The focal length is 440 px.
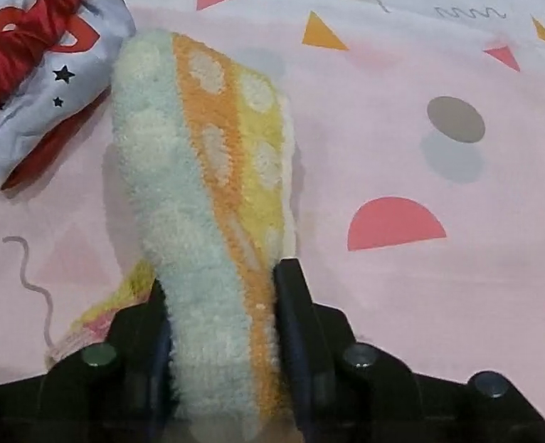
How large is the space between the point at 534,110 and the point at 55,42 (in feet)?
0.81

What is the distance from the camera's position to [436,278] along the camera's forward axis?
0.15m

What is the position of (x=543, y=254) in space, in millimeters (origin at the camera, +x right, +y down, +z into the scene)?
(112, 17, 155)

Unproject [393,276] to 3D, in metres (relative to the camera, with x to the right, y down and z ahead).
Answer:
(0.042, 0.020, 0.146)

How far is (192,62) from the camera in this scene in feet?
0.38

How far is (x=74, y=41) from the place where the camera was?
0.16m

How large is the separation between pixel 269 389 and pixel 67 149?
0.421 feet

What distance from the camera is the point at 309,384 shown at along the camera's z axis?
76 mm

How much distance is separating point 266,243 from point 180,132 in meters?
0.04

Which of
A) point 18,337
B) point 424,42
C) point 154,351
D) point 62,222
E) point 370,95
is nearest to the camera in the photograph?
point 154,351

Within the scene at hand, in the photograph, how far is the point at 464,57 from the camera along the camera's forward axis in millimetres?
229

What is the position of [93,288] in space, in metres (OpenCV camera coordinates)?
(-0.057, 0.023, 0.132)

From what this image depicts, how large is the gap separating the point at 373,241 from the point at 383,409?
90mm

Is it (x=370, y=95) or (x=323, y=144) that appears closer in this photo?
(x=323, y=144)

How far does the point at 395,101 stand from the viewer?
19.8 centimetres

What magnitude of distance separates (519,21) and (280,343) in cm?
31.0

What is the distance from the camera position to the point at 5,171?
0.445ft

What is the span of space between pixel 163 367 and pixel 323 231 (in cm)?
8.5

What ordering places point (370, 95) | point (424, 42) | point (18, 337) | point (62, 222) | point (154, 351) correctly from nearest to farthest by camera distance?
point (154, 351) → point (18, 337) → point (62, 222) → point (370, 95) → point (424, 42)

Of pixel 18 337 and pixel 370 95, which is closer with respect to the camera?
pixel 18 337

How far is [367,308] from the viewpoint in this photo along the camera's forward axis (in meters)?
0.14

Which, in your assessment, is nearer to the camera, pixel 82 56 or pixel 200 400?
pixel 200 400

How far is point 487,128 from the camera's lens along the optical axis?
0.637 ft
